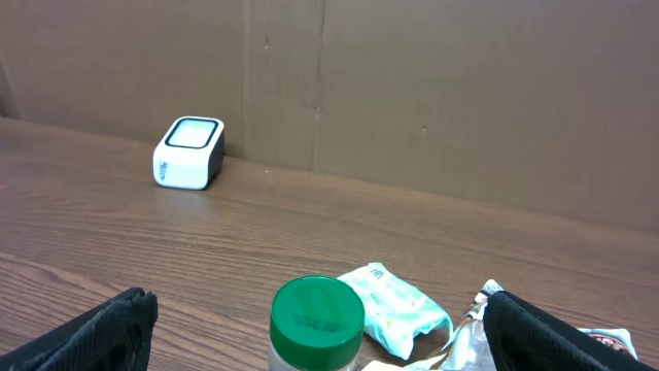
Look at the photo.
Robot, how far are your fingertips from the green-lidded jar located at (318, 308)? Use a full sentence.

Distance from the claw tips to the green-lidded jar located at (318, 308) is estimated at 14.2 cm.

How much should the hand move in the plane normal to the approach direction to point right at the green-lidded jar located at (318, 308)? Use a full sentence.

Aligning the claw with the green-lidded jar located at (318, 308) in the gripper's own frame takes 0.6 cm to the left and 10.1 cm down.

